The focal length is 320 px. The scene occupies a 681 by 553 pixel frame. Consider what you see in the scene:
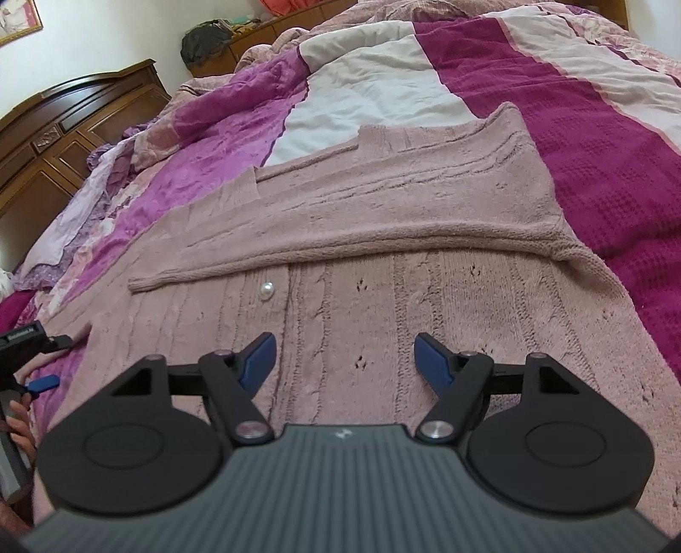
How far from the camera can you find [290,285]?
0.22 m

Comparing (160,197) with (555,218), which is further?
(160,197)

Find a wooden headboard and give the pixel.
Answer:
[64,128]

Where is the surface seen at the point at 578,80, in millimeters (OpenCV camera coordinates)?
(308, -243, 282)

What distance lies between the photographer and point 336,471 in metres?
0.04

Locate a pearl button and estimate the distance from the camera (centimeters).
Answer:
(267, 292), 22.2 centimeters

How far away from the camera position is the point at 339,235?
0.22 meters

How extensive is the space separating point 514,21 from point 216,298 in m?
0.71

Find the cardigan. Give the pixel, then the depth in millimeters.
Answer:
(426, 306), 172 millimeters

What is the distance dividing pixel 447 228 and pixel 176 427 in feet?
0.58

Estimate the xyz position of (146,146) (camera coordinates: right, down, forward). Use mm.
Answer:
(-603, -352, 769)

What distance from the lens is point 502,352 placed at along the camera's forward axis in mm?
135

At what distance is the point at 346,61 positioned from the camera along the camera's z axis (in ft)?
1.95

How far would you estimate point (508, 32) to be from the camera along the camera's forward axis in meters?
0.44

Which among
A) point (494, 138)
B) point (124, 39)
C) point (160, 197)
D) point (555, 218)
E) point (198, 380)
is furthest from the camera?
point (124, 39)

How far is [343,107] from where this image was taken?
46.3 centimetres

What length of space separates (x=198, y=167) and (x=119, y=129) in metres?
1.25

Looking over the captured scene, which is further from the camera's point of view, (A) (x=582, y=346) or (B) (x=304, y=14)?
(B) (x=304, y=14)

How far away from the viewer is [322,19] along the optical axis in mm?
1794

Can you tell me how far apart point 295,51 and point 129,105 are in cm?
137.1
